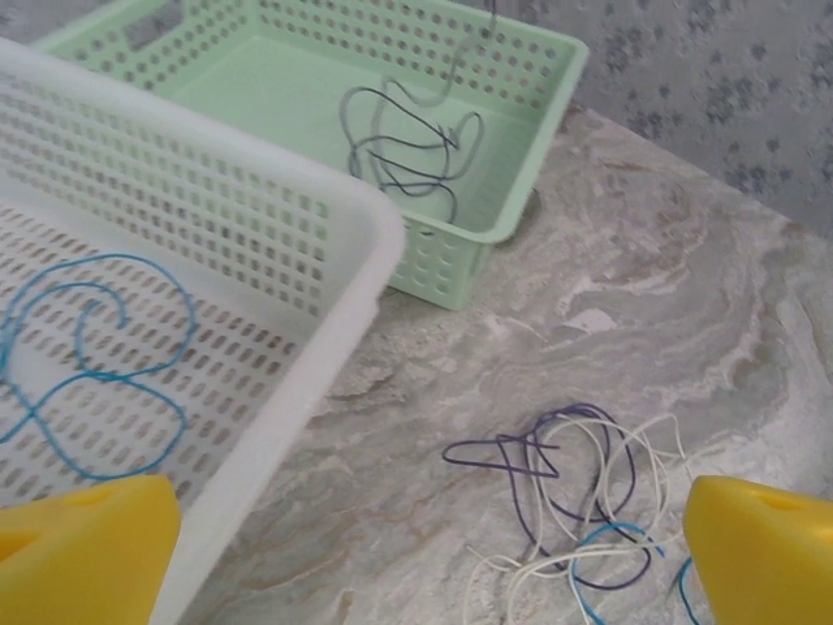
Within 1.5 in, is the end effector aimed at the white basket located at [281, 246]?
Nope
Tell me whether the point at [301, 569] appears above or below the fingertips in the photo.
The point at [301, 569] appears below the fingertips in the photo.
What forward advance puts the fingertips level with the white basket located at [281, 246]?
That'd be 20.3 cm.
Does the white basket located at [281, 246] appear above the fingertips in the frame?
Yep.
